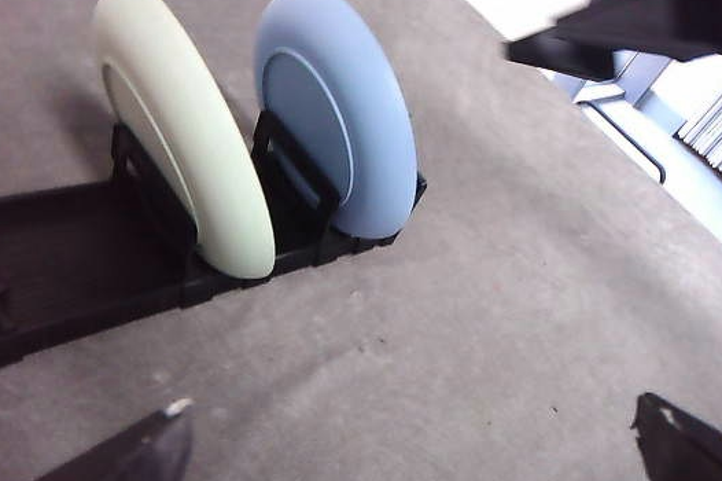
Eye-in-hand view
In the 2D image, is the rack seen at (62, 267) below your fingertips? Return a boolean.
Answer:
False.
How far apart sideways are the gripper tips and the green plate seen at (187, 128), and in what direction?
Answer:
11.9 centimeters left or so.
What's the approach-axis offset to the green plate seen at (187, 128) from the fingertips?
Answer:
22.3 centimeters or so.
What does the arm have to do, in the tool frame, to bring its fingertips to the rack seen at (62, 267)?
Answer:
It's 23.7 centimeters left, 7.7 centimeters down and 28.8 centimeters forward.
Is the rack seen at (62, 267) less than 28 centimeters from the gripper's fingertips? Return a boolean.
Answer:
False
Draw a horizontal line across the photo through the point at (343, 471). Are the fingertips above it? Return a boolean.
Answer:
True.
